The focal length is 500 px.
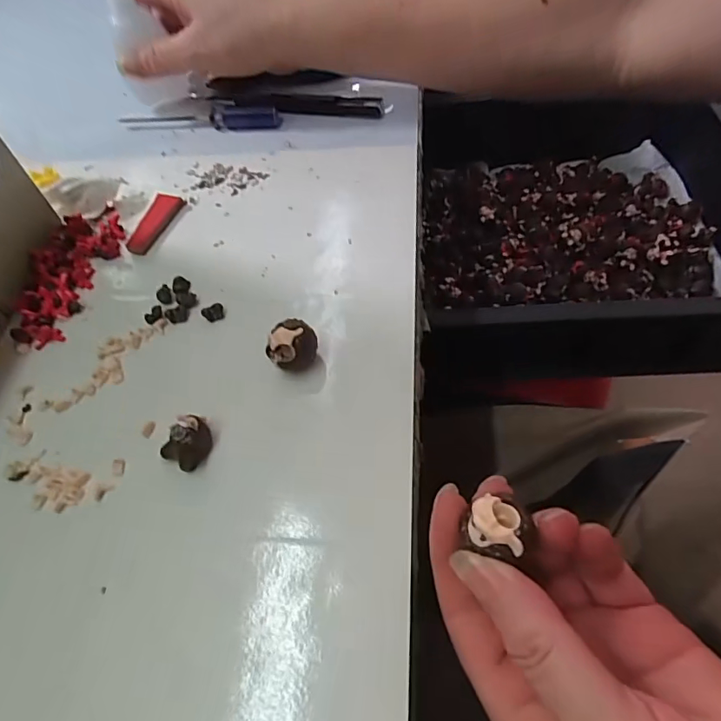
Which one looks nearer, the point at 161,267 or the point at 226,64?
the point at 161,267

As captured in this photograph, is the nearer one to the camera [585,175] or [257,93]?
[257,93]

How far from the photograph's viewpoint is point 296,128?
375 millimetres

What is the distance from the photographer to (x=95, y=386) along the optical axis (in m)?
0.26

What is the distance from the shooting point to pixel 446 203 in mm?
701

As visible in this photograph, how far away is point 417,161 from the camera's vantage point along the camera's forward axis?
1.143ft

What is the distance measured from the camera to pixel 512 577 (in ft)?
0.51

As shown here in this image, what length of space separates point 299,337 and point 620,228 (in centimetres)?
58.5

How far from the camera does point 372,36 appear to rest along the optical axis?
306 mm

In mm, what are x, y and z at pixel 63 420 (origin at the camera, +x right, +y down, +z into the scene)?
(-149, 30, 253)

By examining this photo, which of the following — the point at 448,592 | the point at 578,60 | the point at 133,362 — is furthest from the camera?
the point at 578,60

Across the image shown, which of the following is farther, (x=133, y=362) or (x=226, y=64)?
(x=226, y=64)

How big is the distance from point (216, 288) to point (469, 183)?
0.54m

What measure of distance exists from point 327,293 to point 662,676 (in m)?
0.22

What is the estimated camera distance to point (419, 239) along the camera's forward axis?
1.040ft

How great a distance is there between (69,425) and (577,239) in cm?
57.5

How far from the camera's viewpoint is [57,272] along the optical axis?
302 mm

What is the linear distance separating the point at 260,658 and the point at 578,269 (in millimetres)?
561

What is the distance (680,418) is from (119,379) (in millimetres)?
401

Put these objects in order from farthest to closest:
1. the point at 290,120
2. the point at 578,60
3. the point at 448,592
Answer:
the point at 290,120
the point at 578,60
the point at 448,592

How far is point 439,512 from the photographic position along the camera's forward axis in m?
0.18

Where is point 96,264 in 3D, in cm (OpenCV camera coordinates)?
(-16.3, -5.9, 31.0)

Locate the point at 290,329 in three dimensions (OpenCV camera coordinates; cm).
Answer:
(-3.3, -1.5, 23.9)
